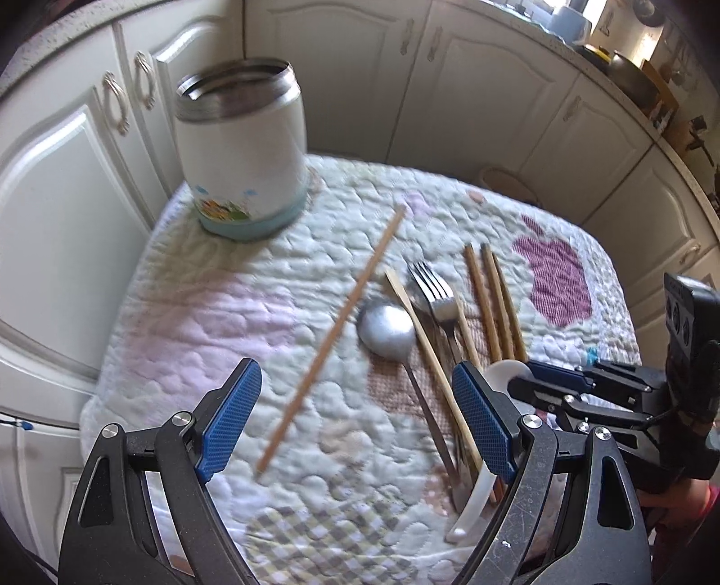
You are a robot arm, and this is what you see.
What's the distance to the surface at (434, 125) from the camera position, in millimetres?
Estimated at 692 mm.
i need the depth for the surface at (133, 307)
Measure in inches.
That's 6.8 in.
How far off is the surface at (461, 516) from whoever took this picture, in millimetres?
Somewhere near 132 mm.
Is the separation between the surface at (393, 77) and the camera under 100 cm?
Yes.
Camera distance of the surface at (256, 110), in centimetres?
It's 12.8 cm away.
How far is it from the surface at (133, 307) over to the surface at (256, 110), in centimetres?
About 17.6 cm.
